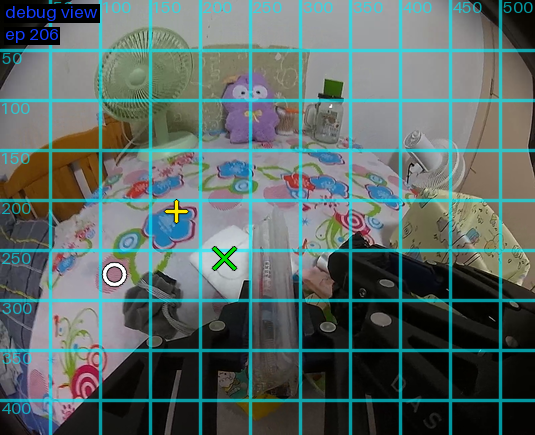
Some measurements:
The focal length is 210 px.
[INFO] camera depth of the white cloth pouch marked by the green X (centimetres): 19.2
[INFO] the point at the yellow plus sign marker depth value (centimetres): 27.8
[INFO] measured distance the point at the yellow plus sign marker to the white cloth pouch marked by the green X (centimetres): 13.8
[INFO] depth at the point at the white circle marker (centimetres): 19.3
